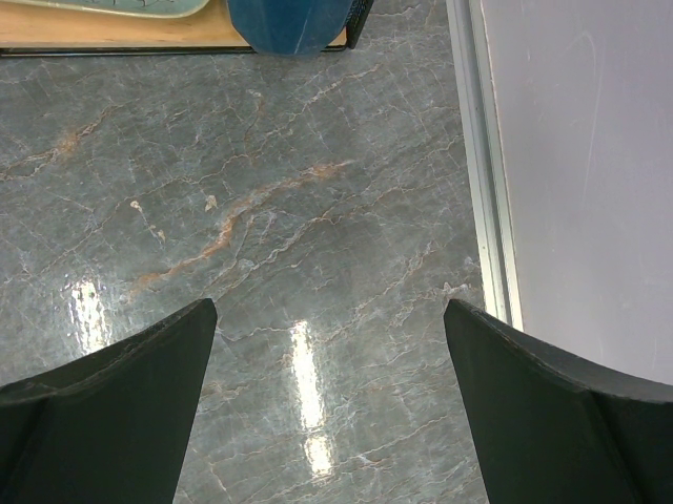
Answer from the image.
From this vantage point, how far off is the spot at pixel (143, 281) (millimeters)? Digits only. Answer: 269
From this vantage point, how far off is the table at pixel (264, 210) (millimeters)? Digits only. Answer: 279
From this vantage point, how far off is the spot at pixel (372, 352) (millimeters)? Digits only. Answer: 294
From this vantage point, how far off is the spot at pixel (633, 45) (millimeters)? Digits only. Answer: 220
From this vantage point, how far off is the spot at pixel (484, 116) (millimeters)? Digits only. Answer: 315
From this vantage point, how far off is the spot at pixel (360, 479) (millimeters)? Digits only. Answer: 295
